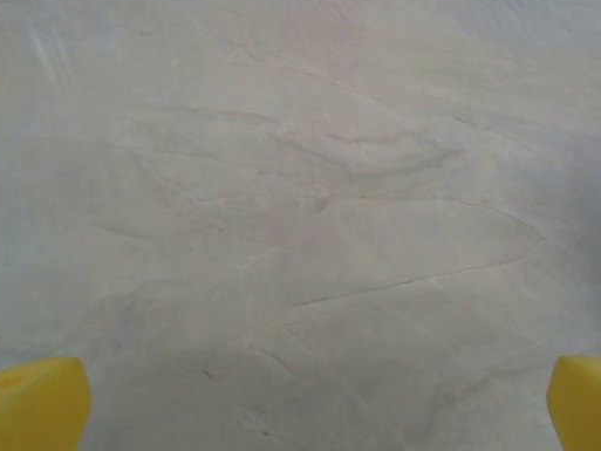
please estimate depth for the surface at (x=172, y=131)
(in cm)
23.8 cm

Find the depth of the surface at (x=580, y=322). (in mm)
180 mm

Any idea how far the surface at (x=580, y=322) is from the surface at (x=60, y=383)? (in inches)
7.2 in

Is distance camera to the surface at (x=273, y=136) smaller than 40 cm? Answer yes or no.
yes

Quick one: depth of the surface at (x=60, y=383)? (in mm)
86 mm

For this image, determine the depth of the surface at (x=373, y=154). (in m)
0.234 m

